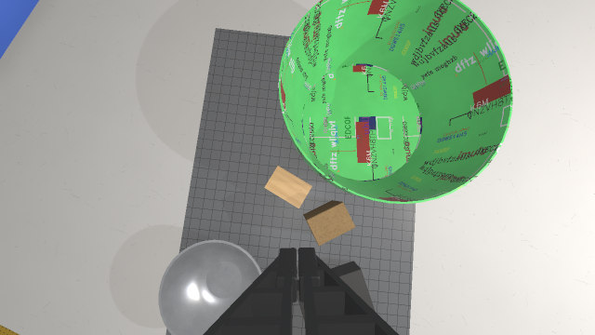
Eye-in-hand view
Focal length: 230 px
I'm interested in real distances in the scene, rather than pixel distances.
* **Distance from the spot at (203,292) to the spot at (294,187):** 203 mm
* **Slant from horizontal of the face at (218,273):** 0 degrees
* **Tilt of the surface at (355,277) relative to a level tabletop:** 1 degree
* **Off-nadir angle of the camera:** 7 degrees
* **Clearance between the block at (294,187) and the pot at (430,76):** 21 mm
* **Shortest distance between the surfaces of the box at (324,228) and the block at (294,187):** 14 mm
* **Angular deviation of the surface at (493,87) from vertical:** 3 degrees
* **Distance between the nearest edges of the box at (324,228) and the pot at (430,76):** 13 mm
